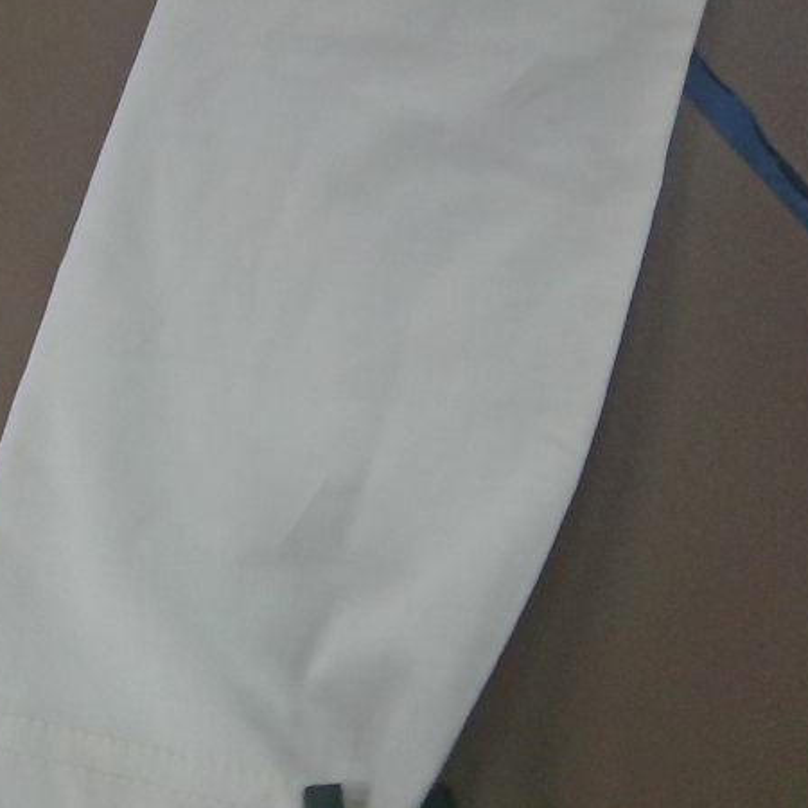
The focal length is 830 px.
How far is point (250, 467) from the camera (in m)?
0.177
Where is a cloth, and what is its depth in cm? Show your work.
Position in the image: (304, 417)
Edges: (56, 283), (579, 468)
Size in the image = √((579 − 56)² + (468 − 283)²) = 555 px
Real size ≈ 12.3 cm
Distance = focal length × real size ÷ size in the image = 830 × 12.3 ÷ 555 = 18.4 cm
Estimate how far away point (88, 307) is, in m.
0.191
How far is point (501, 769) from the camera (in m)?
0.158
